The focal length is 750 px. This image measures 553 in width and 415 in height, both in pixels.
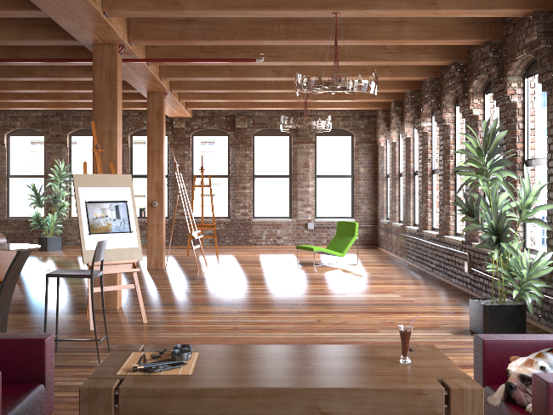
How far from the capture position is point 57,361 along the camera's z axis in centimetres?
611

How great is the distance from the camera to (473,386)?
3.33 meters

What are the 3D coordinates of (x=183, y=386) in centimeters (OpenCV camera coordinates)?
(-41, 78, 328)

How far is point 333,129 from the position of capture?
18103 mm

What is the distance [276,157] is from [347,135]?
1.78 metres

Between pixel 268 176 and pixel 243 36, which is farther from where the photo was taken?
pixel 268 176

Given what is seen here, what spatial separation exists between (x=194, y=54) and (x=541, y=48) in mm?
4620

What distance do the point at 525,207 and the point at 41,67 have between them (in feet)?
25.3

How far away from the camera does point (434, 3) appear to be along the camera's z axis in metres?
7.24

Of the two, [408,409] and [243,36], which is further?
[243,36]

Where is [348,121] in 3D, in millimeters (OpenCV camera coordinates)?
(1705, -2055, 17927)

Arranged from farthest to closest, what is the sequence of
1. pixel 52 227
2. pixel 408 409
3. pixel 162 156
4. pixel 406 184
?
pixel 52 227 > pixel 406 184 > pixel 162 156 > pixel 408 409

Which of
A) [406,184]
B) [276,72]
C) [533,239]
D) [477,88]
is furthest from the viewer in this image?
[406,184]

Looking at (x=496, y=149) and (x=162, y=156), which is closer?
(x=496, y=149)

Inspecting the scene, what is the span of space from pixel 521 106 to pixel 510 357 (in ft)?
18.0

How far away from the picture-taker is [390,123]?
16.1 meters

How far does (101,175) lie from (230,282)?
12.7 ft

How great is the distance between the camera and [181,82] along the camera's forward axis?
1301 centimetres

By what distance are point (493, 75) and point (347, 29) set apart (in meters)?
1.78

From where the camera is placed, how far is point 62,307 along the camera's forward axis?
29.2 feet

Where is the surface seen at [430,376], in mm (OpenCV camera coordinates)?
(705, 772, 3497)

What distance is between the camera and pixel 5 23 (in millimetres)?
8566

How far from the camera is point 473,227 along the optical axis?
743 cm
